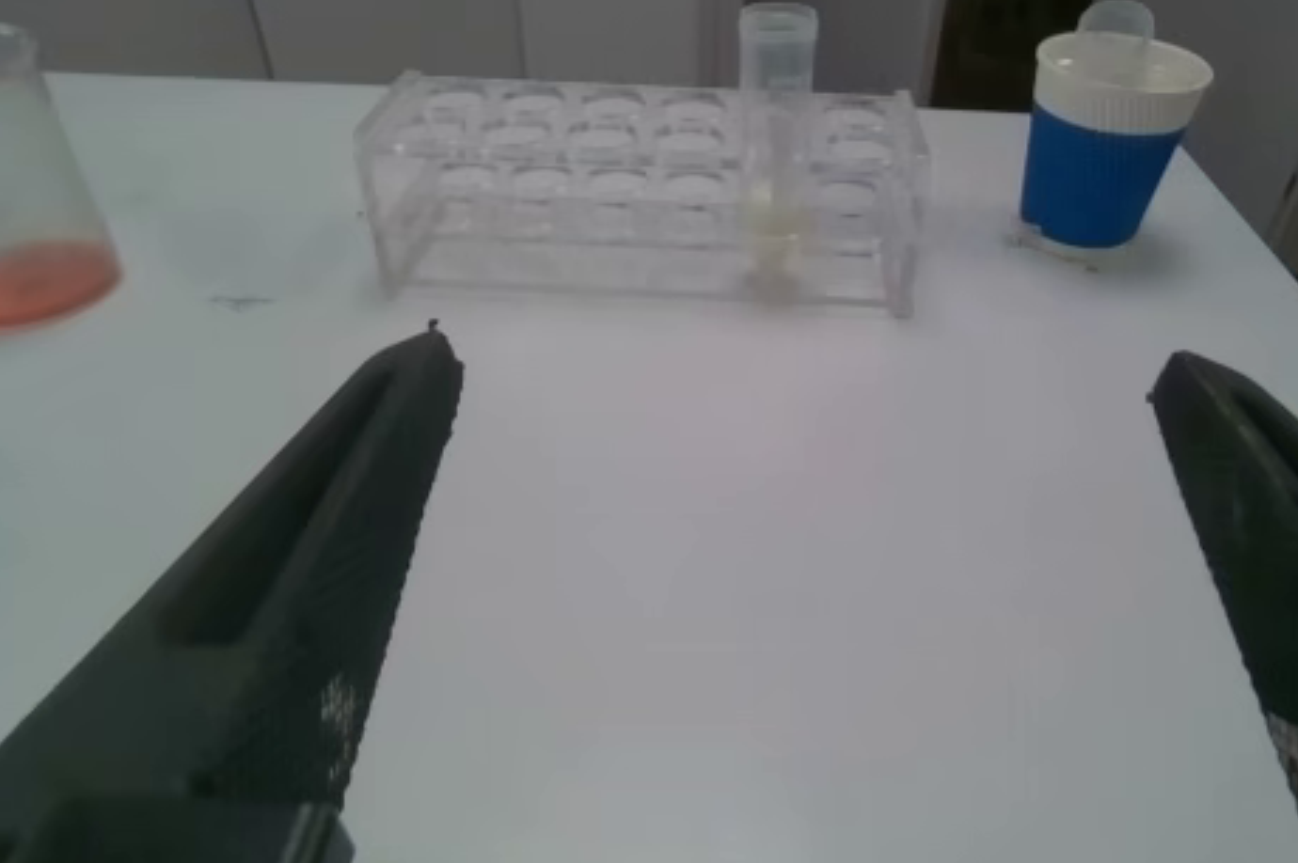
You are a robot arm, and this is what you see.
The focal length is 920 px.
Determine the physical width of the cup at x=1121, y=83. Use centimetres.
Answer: 7 centimetres
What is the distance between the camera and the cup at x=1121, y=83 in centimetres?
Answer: 41 centimetres
